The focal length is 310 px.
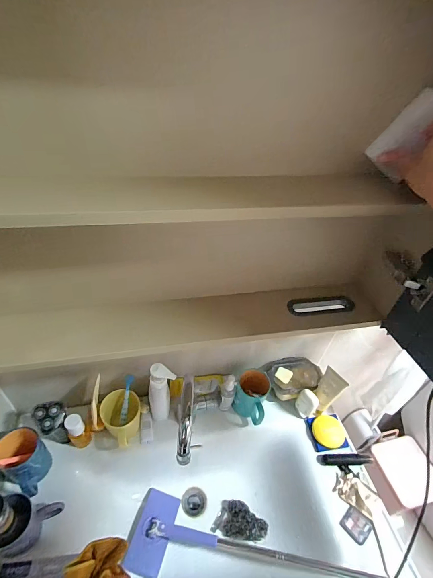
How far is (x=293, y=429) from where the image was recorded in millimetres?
800

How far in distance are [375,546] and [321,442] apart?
21.0 centimetres

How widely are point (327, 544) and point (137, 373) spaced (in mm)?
554

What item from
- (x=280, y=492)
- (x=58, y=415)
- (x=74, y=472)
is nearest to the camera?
(x=58, y=415)

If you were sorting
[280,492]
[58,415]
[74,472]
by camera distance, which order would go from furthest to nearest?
[280,492]
[74,472]
[58,415]

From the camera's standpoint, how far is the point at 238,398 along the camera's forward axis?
2.522 ft

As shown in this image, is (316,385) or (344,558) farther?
(316,385)

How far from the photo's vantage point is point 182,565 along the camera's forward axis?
63.5cm

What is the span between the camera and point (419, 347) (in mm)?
519

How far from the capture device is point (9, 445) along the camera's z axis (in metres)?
0.619

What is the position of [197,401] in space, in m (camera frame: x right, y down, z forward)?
(-0.048, 0.275, 0.754)

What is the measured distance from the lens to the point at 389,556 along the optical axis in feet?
2.021

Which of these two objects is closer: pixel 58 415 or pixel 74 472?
pixel 58 415

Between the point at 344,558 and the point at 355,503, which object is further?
the point at 355,503

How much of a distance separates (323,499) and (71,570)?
53.6 cm

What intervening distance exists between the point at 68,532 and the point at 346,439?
0.649 metres

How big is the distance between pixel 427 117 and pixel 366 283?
0.305 m

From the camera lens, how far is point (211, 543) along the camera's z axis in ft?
2.178

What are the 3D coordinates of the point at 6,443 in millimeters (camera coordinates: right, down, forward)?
(-416, 305, 612)

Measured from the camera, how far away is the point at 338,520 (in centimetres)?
66.8

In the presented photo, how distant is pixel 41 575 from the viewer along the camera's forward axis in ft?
1.828

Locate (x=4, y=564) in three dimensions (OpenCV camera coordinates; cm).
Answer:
(-37.1, 48.2, 54.1)

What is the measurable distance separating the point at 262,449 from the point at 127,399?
38.4cm
